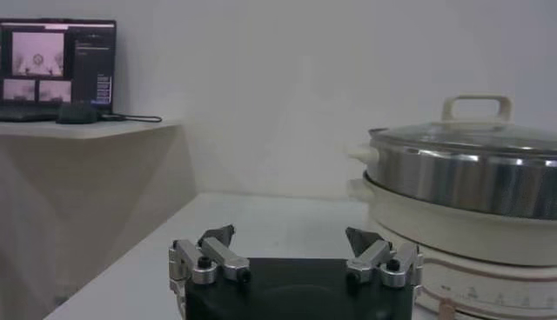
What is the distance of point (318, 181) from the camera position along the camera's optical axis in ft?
2.603

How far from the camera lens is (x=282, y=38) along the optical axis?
741 millimetres

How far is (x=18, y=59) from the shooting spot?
797 millimetres

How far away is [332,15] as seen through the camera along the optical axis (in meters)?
0.717

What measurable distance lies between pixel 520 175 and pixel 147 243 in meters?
0.570

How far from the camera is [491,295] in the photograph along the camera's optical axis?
30.6 centimetres

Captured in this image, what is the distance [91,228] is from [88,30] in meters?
0.595

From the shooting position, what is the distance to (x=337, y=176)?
2.576ft

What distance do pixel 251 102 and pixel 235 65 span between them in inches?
4.14

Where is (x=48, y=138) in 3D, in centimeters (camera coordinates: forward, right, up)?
(87.2, -71.4, 7.0)

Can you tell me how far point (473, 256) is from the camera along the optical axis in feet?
1.033

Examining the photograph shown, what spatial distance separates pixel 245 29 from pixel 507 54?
64.7 cm

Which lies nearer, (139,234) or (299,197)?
(299,197)

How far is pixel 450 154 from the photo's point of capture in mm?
321

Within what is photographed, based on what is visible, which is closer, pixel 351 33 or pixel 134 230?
pixel 351 33

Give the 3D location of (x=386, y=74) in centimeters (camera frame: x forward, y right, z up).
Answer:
(72.6, 27.2, 22.1)

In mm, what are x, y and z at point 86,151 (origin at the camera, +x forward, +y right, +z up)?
(867, -591, 29)

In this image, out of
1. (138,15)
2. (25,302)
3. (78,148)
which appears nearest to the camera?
(138,15)

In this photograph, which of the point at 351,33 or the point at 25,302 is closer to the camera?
the point at 351,33

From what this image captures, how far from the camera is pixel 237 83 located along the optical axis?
2.549 ft

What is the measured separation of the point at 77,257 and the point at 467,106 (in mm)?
1249

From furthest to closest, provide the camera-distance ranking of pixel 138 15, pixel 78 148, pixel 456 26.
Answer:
1. pixel 78 148
2. pixel 138 15
3. pixel 456 26

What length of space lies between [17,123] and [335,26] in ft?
2.340
